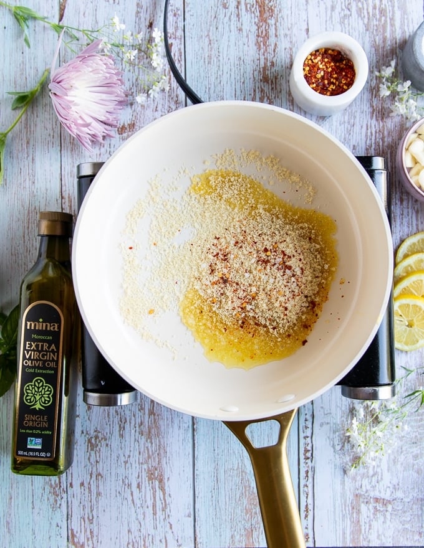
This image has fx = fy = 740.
Operator: How distant is the bottle label at (38, 382) from the olive oil bottle at (47, 357)?
Robot: 1 inch
Operator: How wide is the pink chrysanthemum flower at (88, 95) from the gripper's point of view?
Robot: 4 inches
Operator: Is the olive oil bottle at (47, 357) more than 0.9 inches in width? Return a boolean.
Robot: true
Operator: Tell me if the white ceramic pan interior at (179, 348) is wider than 9 inches. Return a boolean.
Robot: true
Operator: Hey, how wide's the small white bowl at (314, 96)?
Robot: 3 inches
Operator: how wide is the bottle label at (38, 382), more than 3 inches? Return a boolean.
Robot: false
